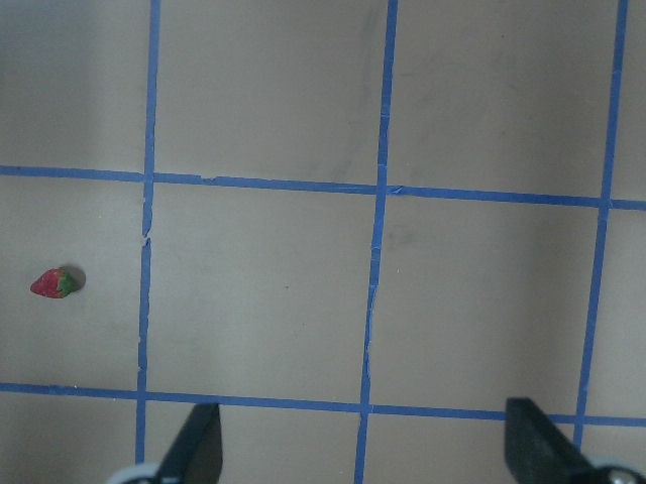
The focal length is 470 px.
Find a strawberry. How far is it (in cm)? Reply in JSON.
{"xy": [55, 284], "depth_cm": 46.9}
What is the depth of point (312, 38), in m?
0.477
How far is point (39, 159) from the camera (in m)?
0.485
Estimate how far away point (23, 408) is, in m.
0.507
